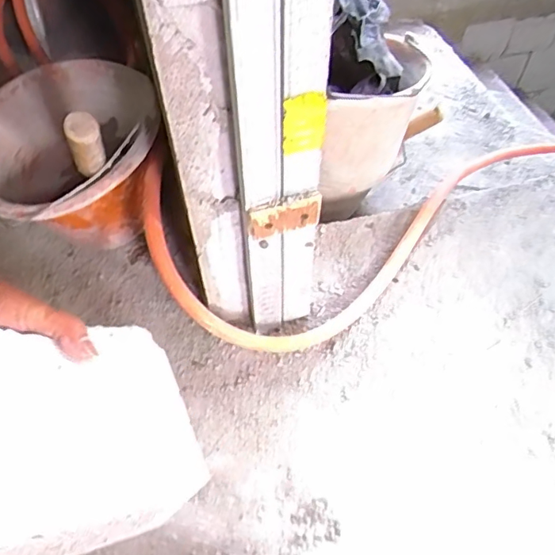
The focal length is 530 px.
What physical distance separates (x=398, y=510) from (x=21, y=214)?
524mm

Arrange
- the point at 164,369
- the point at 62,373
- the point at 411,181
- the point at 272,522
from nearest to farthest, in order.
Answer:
the point at 62,373 → the point at 164,369 → the point at 272,522 → the point at 411,181

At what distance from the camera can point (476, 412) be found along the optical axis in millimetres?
624

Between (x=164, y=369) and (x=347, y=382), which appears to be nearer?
(x=164, y=369)

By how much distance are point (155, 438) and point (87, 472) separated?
2.28 inches

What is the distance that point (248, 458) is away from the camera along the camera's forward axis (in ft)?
1.928

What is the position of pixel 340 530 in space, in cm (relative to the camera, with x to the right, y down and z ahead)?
(6.6, 26.4, 54.7)

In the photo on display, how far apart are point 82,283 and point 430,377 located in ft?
1.568

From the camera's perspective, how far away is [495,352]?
66.2 cm

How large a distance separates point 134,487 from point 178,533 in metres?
0.188

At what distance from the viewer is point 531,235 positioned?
76.3cm

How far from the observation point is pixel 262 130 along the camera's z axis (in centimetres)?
40.7

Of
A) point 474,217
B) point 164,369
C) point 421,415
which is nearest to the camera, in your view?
point 164,369

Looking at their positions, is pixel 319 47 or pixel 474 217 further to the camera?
pixel 474 217

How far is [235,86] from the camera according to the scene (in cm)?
38.1

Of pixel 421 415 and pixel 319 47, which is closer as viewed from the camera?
pixel 319 47

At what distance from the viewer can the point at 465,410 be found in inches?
24.60

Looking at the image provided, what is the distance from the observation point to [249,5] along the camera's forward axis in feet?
1.116

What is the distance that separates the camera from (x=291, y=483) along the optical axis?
574 mm

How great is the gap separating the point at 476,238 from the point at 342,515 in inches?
17.12

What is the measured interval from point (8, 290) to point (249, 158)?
0.719 ft

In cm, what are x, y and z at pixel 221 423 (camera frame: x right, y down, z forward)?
(-6.5, 17.1, 61.4)

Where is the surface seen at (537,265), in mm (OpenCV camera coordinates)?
(363, -17, 733)
